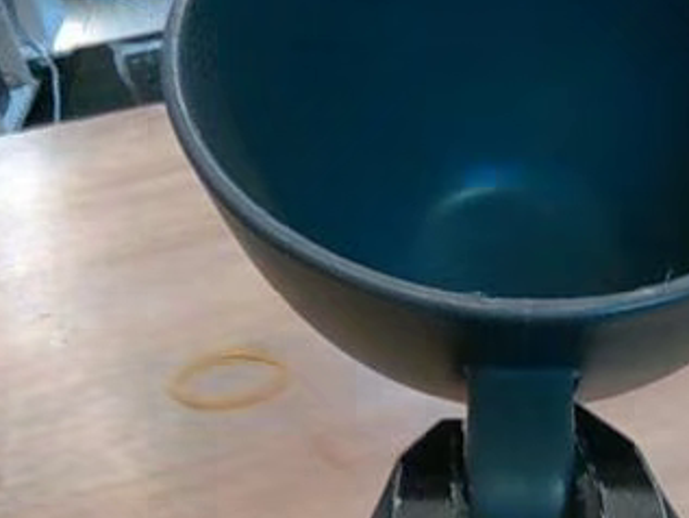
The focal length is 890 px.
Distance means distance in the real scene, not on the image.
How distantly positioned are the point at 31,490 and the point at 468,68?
0.700 feet

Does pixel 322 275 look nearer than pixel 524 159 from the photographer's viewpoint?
Yes

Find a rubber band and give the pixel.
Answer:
[229,381]

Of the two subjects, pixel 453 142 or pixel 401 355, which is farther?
pixel 453 142

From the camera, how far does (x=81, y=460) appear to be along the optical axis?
0.30m

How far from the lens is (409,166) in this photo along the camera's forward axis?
6.24 inches

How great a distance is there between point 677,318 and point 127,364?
0.29 meters

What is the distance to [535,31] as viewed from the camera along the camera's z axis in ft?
0.49

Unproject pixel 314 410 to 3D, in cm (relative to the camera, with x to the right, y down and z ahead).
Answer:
(-1.0, 5.1, 29.9)

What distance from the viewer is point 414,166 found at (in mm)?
159

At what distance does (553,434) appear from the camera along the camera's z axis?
85 millimetres

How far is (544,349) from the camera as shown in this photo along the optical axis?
82 mm

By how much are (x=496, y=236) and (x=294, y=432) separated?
0.494 feet

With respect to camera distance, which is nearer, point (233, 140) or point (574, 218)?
point (233, 140)

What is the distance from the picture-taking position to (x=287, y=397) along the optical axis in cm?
30.8

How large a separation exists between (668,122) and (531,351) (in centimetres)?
7.6

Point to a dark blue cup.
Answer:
[535, 109]

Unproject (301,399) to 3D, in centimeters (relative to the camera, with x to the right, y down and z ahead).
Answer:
(-1.5, 4.8, 30.5)

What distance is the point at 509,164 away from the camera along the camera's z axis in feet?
0.53
